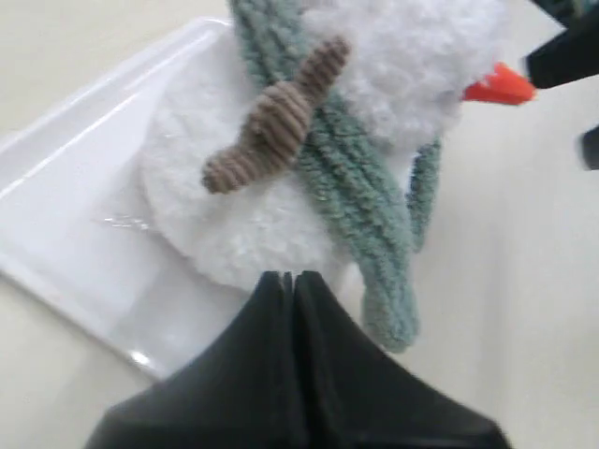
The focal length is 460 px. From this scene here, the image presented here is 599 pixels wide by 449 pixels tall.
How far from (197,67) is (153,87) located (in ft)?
0.400

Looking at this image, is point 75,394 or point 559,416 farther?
point 559,416

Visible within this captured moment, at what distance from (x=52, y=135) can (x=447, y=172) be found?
31.6cm

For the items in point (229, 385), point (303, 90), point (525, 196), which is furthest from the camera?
point (525, 196)

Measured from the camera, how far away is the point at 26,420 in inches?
7.47

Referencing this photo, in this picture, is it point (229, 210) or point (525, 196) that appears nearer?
point (229, 210)

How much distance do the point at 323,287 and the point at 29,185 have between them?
19.8 cm

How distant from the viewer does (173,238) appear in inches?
8.59

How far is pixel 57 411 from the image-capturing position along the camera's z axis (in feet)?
0.643

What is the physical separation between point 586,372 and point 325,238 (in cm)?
28.0

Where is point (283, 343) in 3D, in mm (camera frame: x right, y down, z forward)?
(-3, 25, 81)

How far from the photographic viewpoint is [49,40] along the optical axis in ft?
0.982

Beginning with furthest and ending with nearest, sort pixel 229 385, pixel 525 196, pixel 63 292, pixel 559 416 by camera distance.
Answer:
1. pixel 525 196
2. pixel 559 416
3. pixel 63 292
4. pixel 229 385

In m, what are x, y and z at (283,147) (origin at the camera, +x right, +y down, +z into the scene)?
(-0.005, -0.018, 0.150)

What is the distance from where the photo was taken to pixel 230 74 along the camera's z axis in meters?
0.193

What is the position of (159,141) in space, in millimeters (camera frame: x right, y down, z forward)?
(-63, -28, 211)

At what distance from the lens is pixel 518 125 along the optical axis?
53.2 centimetres

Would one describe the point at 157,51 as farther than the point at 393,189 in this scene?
Yes

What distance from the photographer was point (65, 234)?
234 mm

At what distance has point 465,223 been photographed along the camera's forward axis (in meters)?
0.388

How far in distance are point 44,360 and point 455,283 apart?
0.266 meters

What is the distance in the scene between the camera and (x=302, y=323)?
0.092m

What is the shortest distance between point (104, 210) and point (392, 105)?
0.546 ft
